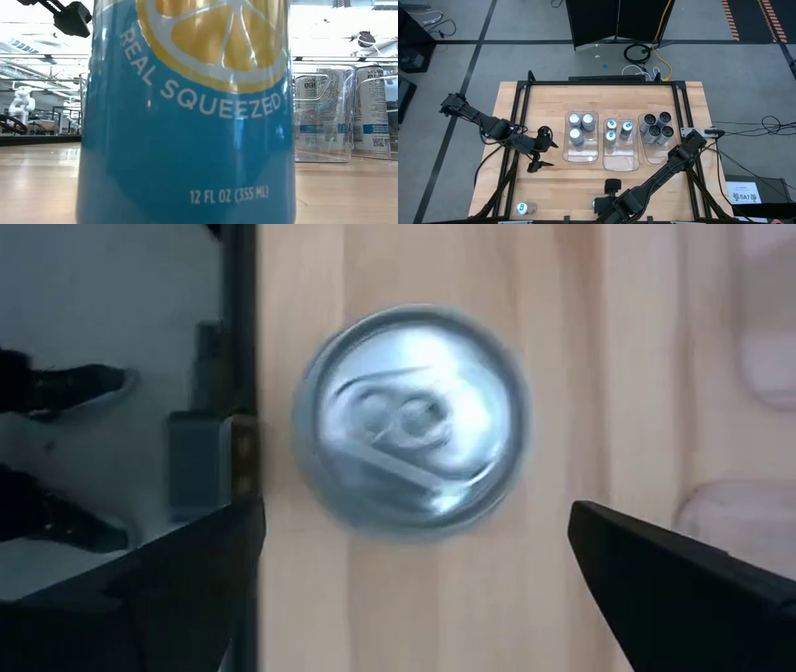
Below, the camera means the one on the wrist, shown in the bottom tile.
The alignment correction needed for the black frame rail at (239,357) in the gripper's own frame is 0.083 m to the left and 0.019 m up.
Along the gripper's pointing direction, the black frame rail at (239,357) lies ahead of the fingertips by 0.117 m.
The arm's lateral step to align the jaws with the blue lemon-print soda can at (409,415) is 0.004 m to the left.
To bring the jaws onto the blue lemon-print soda can at (409,415) vertically in the wrist view, the gripper should travel 0.025 m up.
